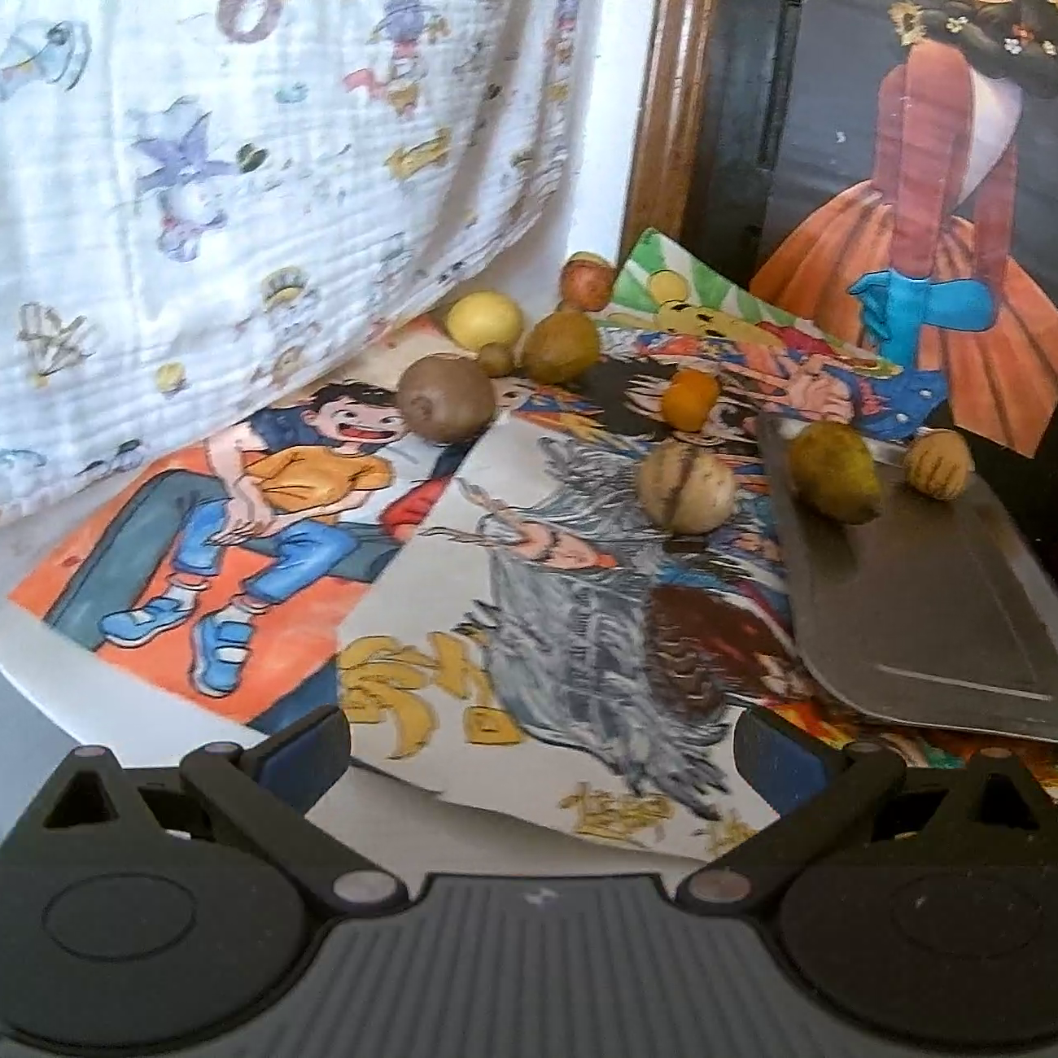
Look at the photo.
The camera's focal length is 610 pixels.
Input: Sweeping across the picture rightward, which of the brown kiwi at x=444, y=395 or the yellow-green fruit at x=832, y=472 gets touched first?
Output: the brown kiwi
Input: To shove the printed white cloth at x=150, y=215 toward the middle of the image, which side of it do you press on, right or left?
Output: left
Input: Trimming a strip off just one side edge, which side, left or right, would you crop to cut out the brown kiwi but keep the yellow-green fruit at x=832, y=472?
Output: left
